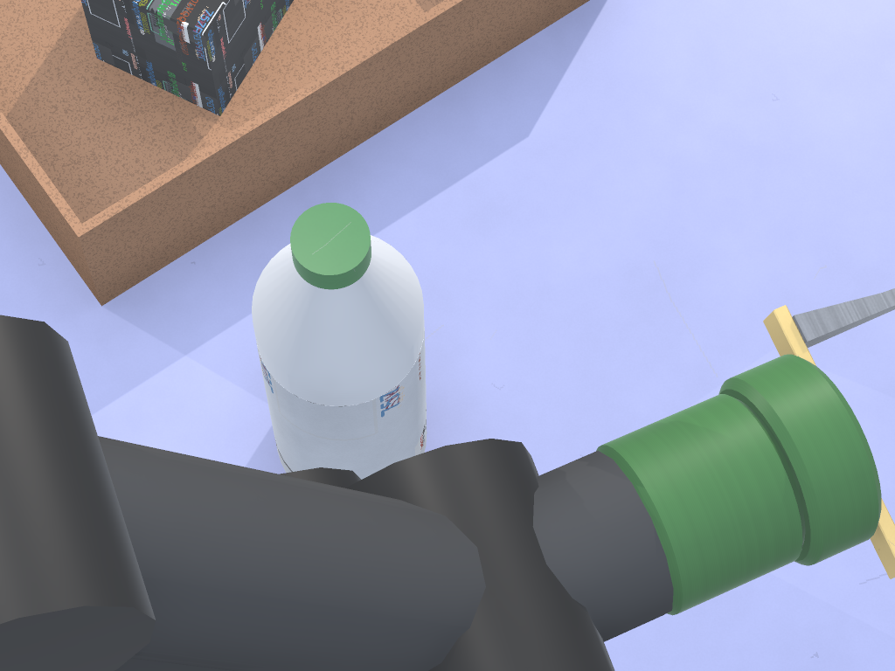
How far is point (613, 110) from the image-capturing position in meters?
1.141

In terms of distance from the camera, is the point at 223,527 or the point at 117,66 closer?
the point at 223,527

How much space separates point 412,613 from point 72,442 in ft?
0.532

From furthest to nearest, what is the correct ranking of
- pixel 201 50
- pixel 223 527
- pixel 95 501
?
pixel 201 50, pixel 223 527, pixel 95 501

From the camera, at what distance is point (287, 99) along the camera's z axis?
1058 mm

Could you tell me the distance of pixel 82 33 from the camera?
115.4 centimetres

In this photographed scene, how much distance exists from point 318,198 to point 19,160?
14.6cm

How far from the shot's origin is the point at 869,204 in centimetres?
112.1

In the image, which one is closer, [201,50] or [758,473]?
[758,473]

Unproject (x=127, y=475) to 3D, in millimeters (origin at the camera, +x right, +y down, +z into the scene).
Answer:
(-98, 43, 723)

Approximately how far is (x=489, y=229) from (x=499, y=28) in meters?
0.097

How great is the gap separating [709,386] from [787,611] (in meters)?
0.111

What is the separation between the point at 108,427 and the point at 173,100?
6.63 inches

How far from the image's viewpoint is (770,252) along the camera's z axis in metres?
1.111

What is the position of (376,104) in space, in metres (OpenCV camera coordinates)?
(-0.033, -0.108, 1.109)

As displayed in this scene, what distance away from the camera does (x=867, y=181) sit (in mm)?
1126

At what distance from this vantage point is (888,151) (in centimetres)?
113.2

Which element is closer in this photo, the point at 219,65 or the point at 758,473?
the point at 758,473

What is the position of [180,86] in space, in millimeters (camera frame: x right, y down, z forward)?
(-127, -119, 1127)

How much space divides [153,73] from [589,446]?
0.903 ft

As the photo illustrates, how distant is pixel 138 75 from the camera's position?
114.1 cm

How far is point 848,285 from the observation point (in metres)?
1.105

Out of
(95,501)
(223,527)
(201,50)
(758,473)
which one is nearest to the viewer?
(95,501)
